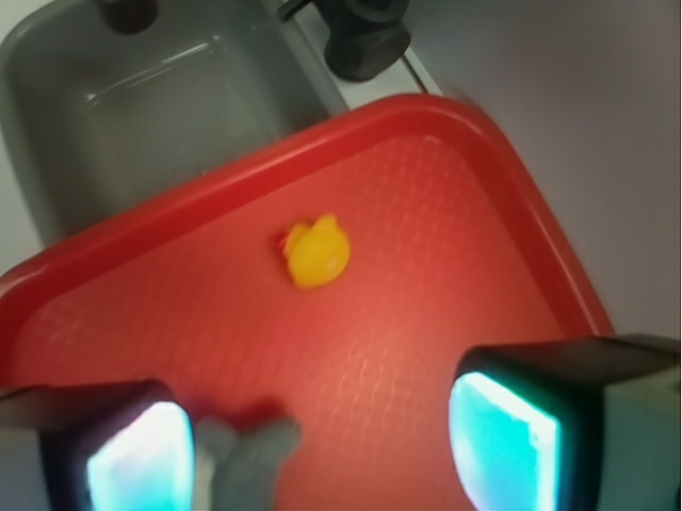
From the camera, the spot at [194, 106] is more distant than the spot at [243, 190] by 3.4 cm.
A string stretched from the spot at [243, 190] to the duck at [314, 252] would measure 4.7 cm.
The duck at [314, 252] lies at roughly 15.5 cm from the camera.
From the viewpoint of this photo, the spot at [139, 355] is 15.6 cm away.
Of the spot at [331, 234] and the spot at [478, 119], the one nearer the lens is the spot at [331, 234].
